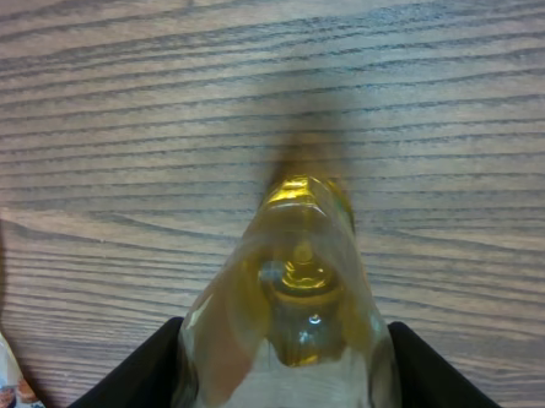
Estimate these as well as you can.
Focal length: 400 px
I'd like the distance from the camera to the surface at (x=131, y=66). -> Around 18.9 cm
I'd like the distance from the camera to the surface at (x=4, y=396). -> Around 21.2 cm
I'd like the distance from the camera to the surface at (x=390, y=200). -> Around 18.8 cm
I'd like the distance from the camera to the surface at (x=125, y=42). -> Around 18.7 cm
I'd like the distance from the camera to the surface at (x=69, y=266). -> Around 21.5 cm
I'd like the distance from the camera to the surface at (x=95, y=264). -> Around 21.3 cm
